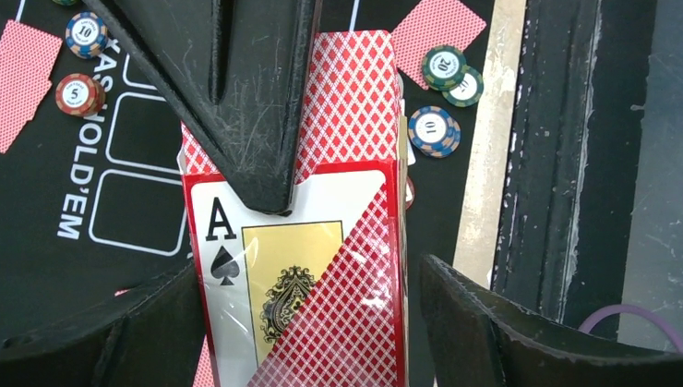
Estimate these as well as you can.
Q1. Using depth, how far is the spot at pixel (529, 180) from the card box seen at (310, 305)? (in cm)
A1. 30.4 cm

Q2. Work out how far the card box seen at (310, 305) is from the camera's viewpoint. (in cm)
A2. 12.0 cm

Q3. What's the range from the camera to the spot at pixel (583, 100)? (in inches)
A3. 14.3 in

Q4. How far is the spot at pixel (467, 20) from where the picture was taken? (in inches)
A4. 15.0 in

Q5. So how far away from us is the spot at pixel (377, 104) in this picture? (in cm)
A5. 11.3 cm

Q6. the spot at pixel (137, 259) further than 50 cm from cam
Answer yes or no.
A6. No

